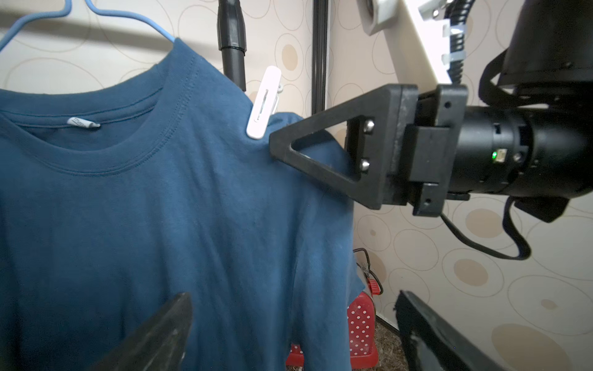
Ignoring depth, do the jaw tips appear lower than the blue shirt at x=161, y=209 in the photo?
yes

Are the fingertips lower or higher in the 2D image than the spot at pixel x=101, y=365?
higher

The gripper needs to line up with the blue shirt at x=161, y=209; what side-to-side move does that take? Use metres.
left: 0.116 metres

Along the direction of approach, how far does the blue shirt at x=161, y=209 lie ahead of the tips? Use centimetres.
9.0 centimetres

